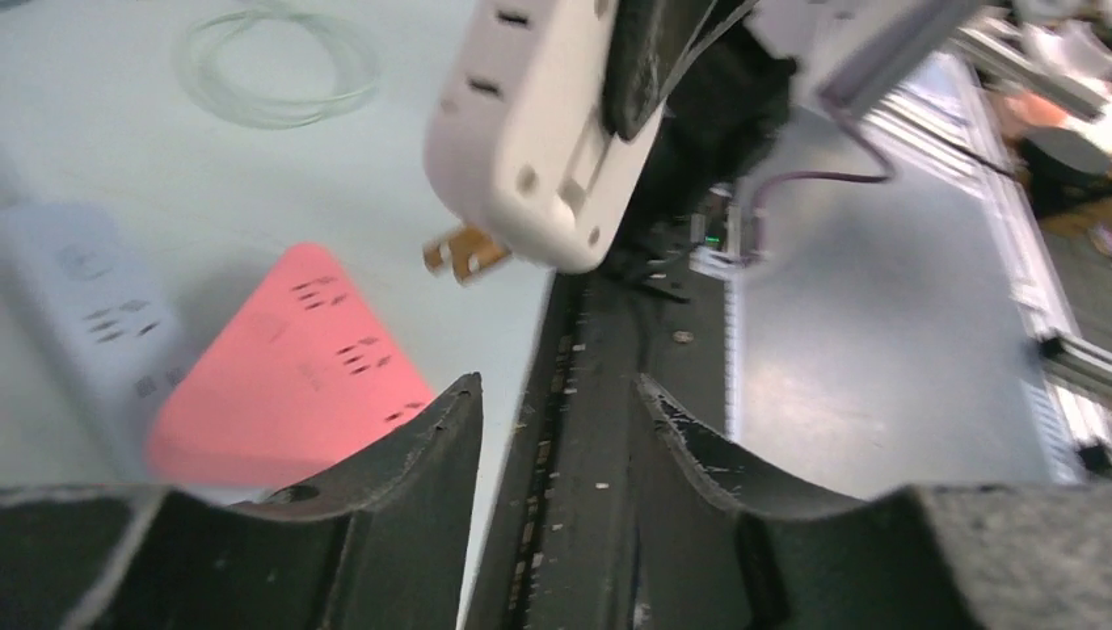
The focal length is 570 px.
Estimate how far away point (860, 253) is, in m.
0.56
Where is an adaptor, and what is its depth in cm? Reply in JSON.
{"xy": [303, 386], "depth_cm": 25.6}
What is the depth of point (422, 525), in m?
0.09
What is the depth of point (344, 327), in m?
0.29
